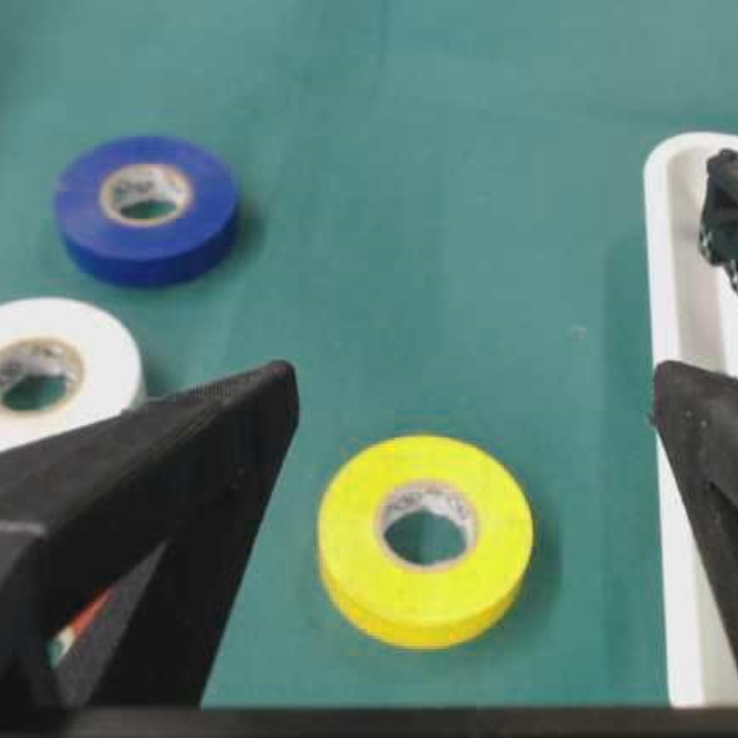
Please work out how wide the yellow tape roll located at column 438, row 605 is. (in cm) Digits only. 7.1
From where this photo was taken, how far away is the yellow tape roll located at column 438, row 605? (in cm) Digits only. 35.9
